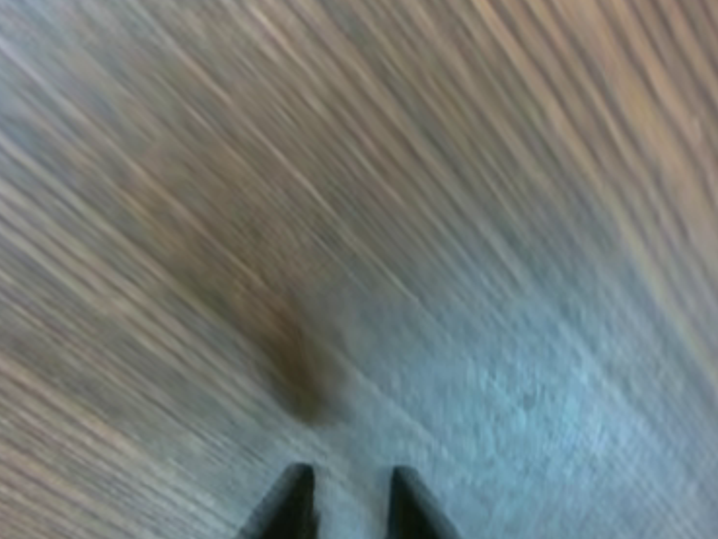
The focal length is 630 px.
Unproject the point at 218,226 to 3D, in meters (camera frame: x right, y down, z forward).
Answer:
(-0.020, -0.006, 0.090)

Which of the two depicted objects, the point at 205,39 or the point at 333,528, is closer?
the point at 205,39

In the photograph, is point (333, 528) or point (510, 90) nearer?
point (510, 90)

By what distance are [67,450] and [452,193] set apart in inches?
2.85

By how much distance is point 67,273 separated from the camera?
88mm

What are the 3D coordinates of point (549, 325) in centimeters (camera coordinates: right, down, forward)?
(3.2, 1.0, 10.7)

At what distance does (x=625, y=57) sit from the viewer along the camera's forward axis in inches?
3.58

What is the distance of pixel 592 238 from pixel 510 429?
37 millimetres

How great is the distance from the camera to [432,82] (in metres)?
0.09

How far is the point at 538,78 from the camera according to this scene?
0.09m

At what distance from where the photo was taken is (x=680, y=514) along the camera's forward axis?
0.13 metres

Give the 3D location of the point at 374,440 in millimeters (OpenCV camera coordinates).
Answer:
(3, 30, 109)

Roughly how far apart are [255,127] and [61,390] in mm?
50

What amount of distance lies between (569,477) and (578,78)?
75mm

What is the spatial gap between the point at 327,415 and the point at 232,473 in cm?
1.9

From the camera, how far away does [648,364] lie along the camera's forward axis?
114 millimetres

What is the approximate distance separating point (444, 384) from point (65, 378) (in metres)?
0.06

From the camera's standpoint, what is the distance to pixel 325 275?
9.6 cm

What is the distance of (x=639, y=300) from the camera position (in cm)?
10.8

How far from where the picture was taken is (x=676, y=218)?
10.3 cm
